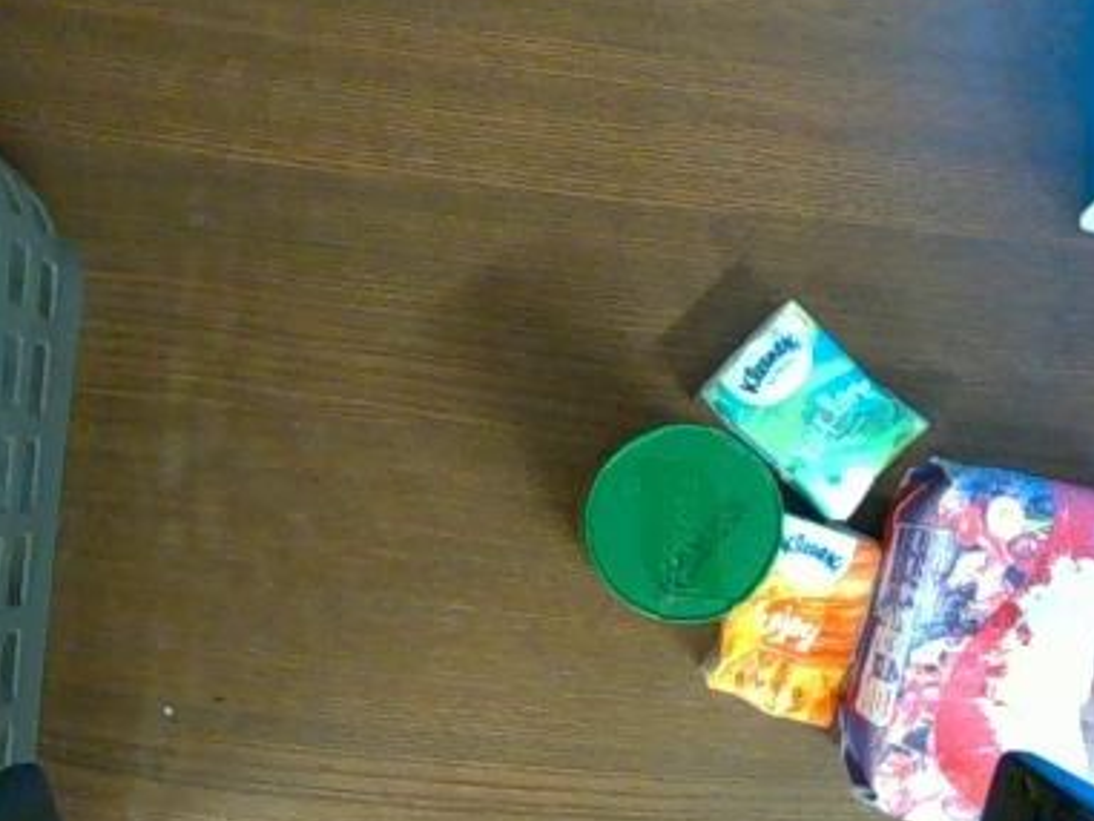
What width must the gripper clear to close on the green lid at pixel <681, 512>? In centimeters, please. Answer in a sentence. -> Width-wise, the green lid at pixel <681, 512> comes in at 6.4cm.
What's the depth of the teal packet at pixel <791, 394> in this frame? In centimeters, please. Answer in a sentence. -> The distance between the lens and the teal packet at pixel <791, 394> is 36.0cm.
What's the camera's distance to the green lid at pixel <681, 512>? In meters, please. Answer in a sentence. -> The range from the camera to the green lid at pixel <681, 512> is 0.310m.
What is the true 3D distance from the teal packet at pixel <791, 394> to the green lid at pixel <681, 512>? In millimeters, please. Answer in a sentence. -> The segment joining the teal packet at pixel <791, 394> and the green lid at pixel <681, 512> has a length of 84mm.
